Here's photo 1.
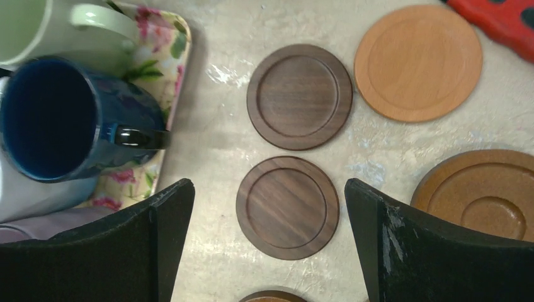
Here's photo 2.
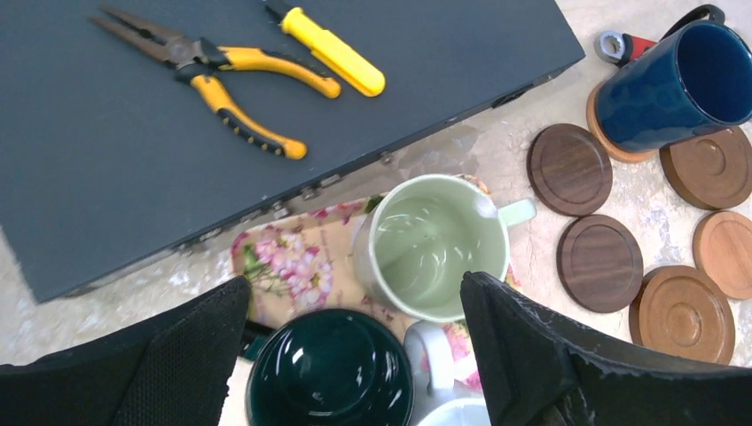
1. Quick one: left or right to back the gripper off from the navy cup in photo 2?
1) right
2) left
2)
